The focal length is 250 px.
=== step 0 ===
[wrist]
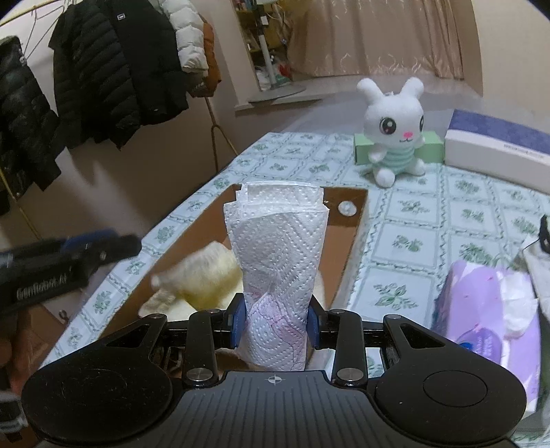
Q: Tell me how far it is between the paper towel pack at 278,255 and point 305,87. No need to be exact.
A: 65 inches.
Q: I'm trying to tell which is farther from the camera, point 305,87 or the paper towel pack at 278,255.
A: Point 305,87.
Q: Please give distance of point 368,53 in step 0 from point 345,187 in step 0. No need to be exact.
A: 72 inches.
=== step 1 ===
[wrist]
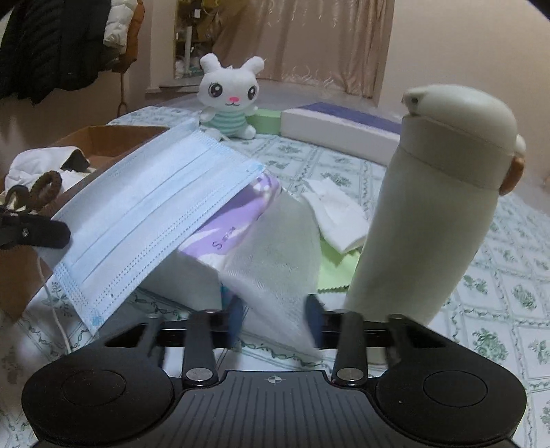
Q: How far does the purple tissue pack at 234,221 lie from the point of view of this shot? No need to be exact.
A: 7 inches.
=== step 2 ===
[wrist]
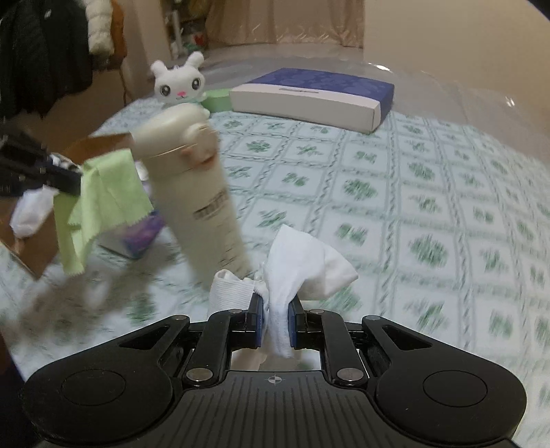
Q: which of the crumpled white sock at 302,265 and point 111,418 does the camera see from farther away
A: The crumpled white sock at 302,265.
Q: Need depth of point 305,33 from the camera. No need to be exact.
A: 60 inches.
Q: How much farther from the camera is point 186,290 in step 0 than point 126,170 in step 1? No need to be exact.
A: 3 inches.
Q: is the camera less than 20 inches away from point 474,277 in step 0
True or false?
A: True.
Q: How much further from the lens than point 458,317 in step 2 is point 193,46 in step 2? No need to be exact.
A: 54 inches.
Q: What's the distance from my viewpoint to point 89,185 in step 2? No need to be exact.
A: 7 inches.
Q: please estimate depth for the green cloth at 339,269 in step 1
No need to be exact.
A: 9 inches.
